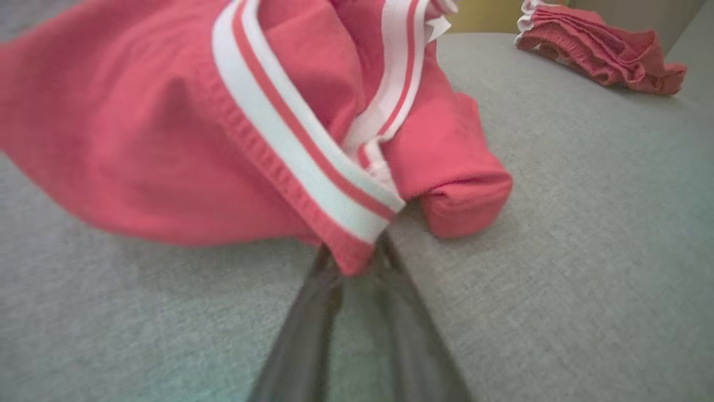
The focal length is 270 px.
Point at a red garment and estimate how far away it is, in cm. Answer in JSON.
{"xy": [616, 54], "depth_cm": 25.8}
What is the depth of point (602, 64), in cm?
26.8
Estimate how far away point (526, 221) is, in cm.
13.4
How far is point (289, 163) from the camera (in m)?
0.077
